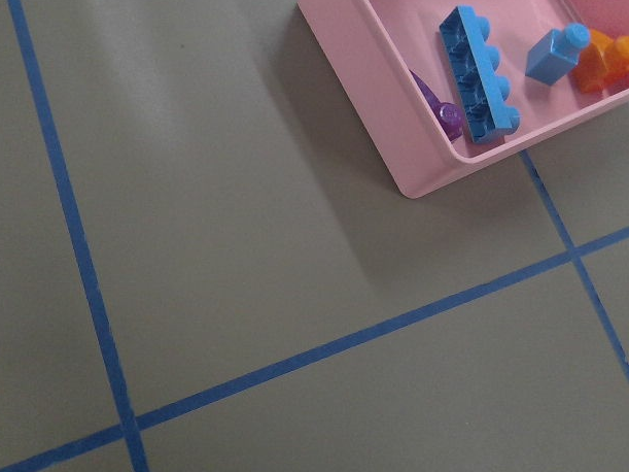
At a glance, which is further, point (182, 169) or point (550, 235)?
point (550, 235)

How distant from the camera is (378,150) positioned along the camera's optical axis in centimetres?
42.8

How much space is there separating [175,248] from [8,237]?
116mm

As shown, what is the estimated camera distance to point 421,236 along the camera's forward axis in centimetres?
41.5

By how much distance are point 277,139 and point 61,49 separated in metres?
0.19

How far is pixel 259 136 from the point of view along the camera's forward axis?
408 millimetres

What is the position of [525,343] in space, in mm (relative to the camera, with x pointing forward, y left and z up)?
(408, -180, -92)

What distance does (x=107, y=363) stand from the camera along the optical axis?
337 mm

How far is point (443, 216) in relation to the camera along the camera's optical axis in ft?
1.39

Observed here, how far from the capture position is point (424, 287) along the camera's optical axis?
40.3 cm

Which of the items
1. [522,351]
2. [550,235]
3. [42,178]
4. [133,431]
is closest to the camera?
[133,431]

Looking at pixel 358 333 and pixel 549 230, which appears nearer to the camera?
pixel 358 333

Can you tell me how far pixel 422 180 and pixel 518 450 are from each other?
0.23m

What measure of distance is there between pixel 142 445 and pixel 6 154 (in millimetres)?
237

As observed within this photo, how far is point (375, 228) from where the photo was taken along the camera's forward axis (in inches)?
16.05

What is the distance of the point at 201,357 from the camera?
0.35 m

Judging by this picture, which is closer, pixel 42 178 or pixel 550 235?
pixel 42 178

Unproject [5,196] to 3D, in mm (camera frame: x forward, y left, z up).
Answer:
(353, 227, 29)

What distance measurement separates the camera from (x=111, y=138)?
15.01 inches

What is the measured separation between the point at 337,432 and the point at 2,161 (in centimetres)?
32.2

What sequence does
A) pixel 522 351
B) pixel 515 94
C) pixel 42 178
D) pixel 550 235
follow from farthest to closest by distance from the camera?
pixel 515 94, pixel 550 235, pixel 522 351, pixel 42 178

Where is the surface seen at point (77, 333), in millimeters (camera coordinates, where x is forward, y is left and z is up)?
(339, 167, -69)

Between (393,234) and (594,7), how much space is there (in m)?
0.35
